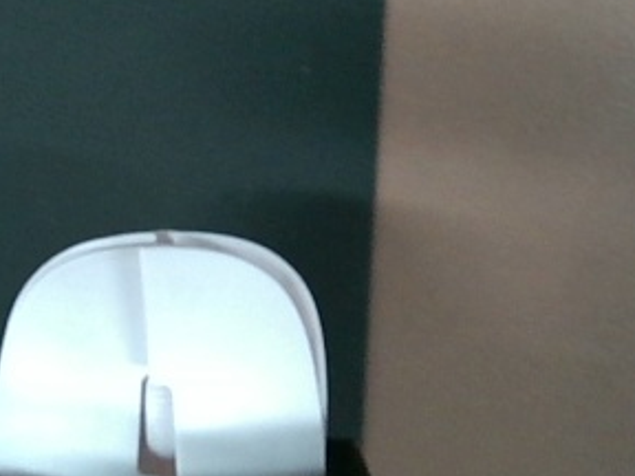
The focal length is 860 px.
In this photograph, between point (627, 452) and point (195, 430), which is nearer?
point (195, 430)

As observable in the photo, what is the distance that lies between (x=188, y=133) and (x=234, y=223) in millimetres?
25

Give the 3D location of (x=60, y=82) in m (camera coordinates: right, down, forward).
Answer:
(-0.063, -0.038, 0.203)

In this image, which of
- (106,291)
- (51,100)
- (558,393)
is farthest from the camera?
(558,393)

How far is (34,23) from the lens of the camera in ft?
0.65

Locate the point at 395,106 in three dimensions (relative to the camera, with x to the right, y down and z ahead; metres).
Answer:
(0.018, -0.032, 0.207)

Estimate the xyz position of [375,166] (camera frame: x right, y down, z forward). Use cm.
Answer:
(1.4, -1.8, 21.1)

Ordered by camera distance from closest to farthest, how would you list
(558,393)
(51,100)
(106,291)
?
(106,291), (51,100), (558,393)

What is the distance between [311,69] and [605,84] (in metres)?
0.07

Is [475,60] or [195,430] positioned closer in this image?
[195,430]

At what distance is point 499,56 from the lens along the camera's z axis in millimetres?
204

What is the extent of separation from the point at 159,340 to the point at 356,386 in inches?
4.06

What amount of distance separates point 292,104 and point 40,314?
9.4 centimetres

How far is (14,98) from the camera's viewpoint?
20.4 cm

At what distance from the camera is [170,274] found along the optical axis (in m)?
0.13

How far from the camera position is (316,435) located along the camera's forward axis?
0.14 m

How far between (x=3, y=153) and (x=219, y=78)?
0.191 feet

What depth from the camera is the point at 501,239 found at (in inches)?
8.53

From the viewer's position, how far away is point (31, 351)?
13.2cm

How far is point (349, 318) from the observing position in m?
0.22

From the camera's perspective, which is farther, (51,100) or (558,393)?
(558,393)

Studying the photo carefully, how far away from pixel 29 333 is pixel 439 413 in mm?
128

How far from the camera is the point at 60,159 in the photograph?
0.683 feet
